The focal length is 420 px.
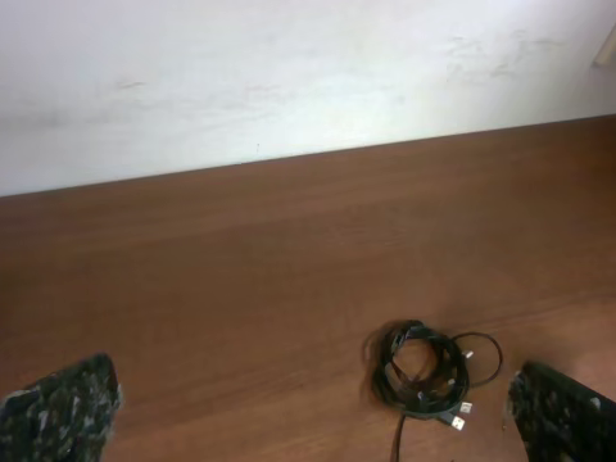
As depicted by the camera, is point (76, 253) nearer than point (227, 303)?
No

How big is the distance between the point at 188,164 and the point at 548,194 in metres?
0.66

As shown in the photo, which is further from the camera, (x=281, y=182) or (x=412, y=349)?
(x=281, y=182)

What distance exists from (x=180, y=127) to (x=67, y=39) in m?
0.19

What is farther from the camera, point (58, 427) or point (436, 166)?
point (436, 166)

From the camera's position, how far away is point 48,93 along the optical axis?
58.6cm

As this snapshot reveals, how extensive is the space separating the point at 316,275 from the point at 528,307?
314 mm

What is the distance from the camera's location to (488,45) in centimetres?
72.1

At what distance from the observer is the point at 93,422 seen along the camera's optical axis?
0.09m

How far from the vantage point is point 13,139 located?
0.62 metres

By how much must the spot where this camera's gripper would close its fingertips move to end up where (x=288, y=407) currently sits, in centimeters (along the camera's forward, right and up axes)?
(39.6, -2.6, -17.4)

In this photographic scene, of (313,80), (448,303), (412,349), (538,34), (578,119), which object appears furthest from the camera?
(578,119)

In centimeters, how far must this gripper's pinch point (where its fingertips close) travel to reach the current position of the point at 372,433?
43.7

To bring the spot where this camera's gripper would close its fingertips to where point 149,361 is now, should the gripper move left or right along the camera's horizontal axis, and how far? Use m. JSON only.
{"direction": "left", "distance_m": 0.198}

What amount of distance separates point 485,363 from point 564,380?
0.51m

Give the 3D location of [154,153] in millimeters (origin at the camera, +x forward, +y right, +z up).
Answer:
(704, -255, 130)

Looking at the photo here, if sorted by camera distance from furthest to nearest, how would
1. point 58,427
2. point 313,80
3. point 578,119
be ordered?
point 578,119 > point 313,80 > point 58,427

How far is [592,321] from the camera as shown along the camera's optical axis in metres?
0.59

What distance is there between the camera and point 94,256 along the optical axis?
0.62 m

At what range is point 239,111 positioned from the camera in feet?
2.25

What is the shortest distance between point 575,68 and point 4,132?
3.335ft

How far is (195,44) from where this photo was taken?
0.59 meters

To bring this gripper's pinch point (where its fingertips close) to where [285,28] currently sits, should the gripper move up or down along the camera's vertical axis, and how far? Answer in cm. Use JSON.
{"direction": "up", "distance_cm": 32.8}

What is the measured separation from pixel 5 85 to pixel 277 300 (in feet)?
1.52

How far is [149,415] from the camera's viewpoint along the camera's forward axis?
0.48 m

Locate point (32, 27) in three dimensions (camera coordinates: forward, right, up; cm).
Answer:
(52.4, -34.0, 25.2)

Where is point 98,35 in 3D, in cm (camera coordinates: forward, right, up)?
(54.9, -27.3, 25.5)
